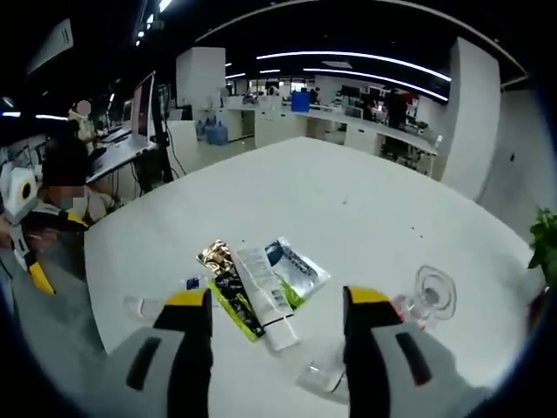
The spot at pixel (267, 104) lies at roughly 2.72 m from the camera.
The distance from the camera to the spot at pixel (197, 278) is 0.26 m.
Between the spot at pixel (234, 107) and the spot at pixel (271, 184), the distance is 3.37 m.
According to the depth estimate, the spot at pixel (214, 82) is 3.64 m from the camera.
